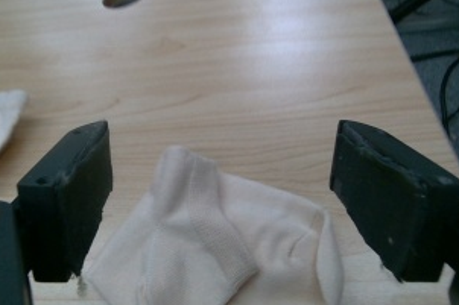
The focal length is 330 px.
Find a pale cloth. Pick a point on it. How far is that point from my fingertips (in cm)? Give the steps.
Where the fingertips would meet: pixel (221, 143), depth: about 11.2 cm
Pale cloth: pixel (224, 242), depth: about 17.5 cm
Ahead = object depth - fingertip depth = 17.5 - 11.2 = 6.3 cm
Right of the fingertips: about 0.6 cm
Down from the fingertips: about 5.6 cm
Total distance = sqrt(ahead^2 + right^2 + down^2) = sqrt(6.3^2 + 0.6^2 + 5.6^2) = 8.5 cm
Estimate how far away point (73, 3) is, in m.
0.379
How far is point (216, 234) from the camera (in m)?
0.179
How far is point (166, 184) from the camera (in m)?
0.192
